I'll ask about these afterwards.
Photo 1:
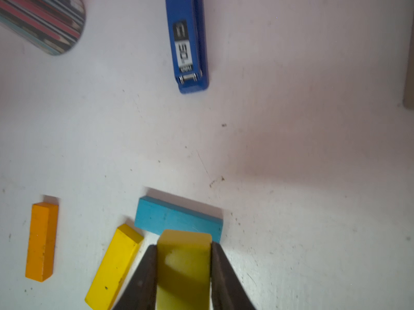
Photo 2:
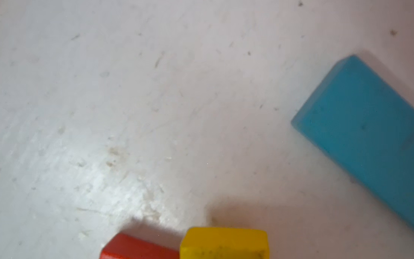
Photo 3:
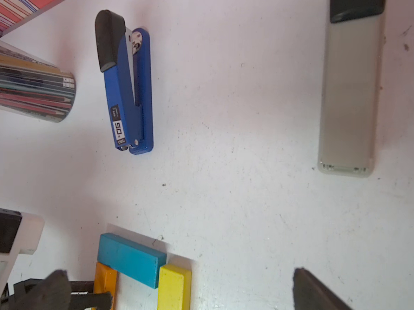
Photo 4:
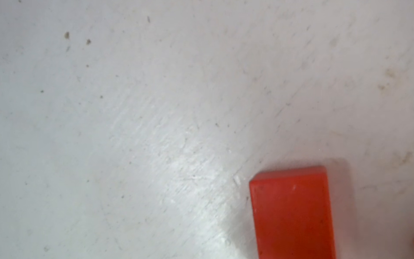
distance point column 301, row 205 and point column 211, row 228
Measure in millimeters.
47 millimeters

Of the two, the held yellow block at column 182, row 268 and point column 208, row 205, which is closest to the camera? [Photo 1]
the held yellow block at column 182, row 268

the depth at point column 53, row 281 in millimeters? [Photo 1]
207 millimeters

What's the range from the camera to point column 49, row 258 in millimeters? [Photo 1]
201 millimeters

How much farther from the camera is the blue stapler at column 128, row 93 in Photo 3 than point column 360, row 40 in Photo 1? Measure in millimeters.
83 millimeters

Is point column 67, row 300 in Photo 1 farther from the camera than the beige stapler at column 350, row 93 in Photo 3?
yes

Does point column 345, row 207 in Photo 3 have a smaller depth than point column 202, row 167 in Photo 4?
no

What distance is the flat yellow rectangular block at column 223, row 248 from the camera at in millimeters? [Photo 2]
81 millimeters

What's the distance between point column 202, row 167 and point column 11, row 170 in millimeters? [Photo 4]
106 millimeters

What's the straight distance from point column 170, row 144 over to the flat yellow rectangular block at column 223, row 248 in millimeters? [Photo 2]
44 millimeters

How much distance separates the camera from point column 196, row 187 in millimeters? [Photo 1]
187 millimeters

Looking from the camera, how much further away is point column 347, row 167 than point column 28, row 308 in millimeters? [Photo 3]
94 millimeters

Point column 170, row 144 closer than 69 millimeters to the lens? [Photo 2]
no

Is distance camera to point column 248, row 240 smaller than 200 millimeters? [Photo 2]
yes

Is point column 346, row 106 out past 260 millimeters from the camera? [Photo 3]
no

